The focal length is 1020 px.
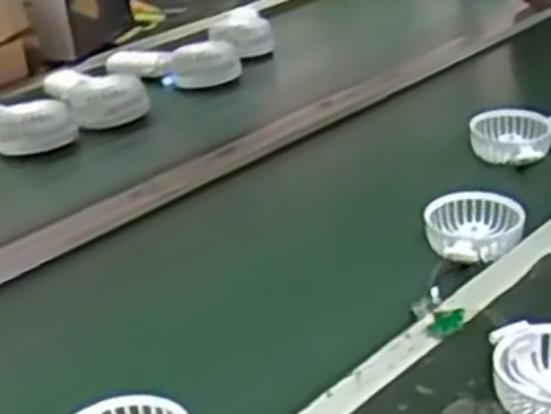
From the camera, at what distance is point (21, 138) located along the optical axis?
3.911 ft

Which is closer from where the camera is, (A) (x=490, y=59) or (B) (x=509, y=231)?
(B) (x=509, y=231)

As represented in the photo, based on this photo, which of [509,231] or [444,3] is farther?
[444,3]

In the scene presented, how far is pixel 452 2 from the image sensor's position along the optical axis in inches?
71.43

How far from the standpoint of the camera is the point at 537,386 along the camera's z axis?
2.202 feet

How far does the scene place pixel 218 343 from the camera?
1.094 meters

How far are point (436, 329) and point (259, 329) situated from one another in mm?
380

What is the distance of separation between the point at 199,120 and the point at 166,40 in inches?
7.74

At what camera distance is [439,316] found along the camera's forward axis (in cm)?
76.9

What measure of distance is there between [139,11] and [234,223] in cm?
52.1

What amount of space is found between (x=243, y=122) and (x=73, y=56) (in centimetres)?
25.1

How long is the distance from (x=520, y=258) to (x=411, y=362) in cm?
17.3

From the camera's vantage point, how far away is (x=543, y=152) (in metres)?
1.026

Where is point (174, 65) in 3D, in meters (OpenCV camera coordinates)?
(-0.126, -0.180, 1.340)

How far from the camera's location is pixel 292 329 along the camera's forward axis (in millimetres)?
1123

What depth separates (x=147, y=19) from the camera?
60.92 inches

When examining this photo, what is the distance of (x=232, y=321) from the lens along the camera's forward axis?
3.626 ft

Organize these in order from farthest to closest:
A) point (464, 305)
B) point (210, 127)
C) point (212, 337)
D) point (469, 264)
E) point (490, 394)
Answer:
point (210, 127) > point (212, 337) > point (469, 264) > point (464, 305) > point (490, 394)

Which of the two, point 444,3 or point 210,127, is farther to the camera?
point 444,3

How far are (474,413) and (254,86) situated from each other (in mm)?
761

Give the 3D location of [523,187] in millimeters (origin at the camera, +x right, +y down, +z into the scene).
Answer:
(261, -21, 1056)

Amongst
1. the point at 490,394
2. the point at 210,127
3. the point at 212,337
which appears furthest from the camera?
the point at 210,127

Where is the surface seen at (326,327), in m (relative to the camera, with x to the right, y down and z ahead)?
(0.056, 0.134, 1.131)
